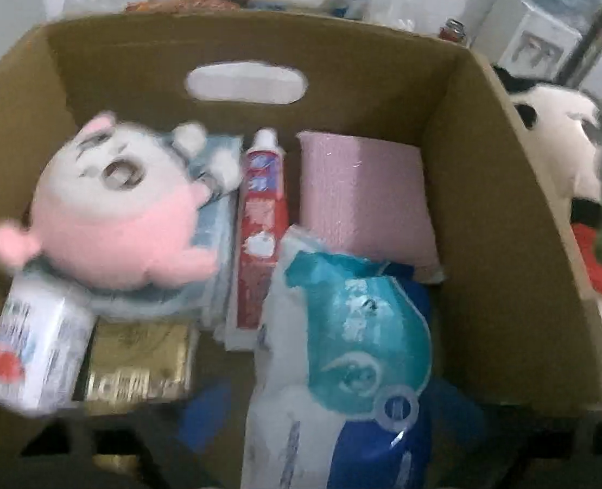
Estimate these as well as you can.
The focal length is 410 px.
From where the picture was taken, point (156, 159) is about 19.6 centimetres away.
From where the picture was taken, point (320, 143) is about 27.1 centimetres away.
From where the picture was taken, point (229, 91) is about 26.0 centimetres away.
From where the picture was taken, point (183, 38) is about 23.1 centimetres away.
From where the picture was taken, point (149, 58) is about 23.8 centimetres away.
